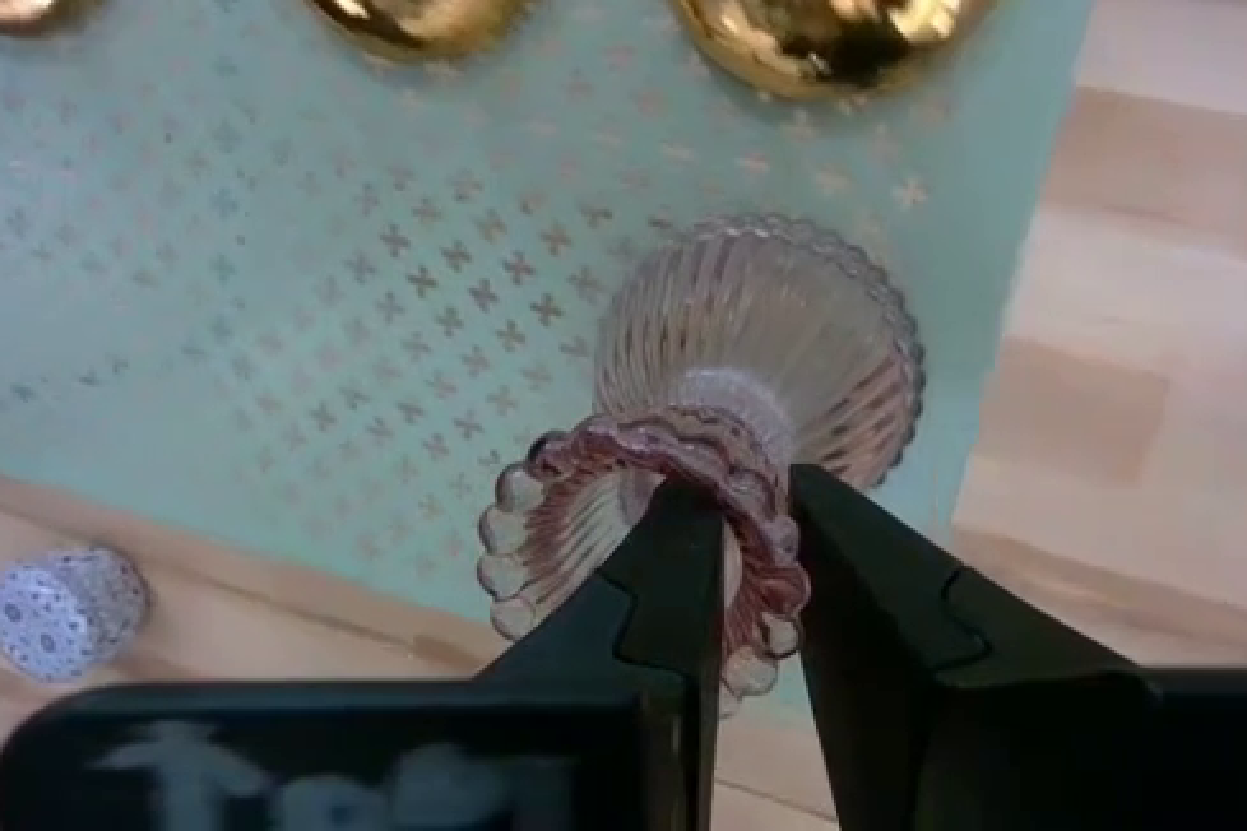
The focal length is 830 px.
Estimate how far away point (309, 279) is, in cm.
20.0
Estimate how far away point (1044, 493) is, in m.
0.303
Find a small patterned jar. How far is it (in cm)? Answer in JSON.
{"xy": [67, 605], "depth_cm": 38.1}
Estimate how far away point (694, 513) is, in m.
0.088
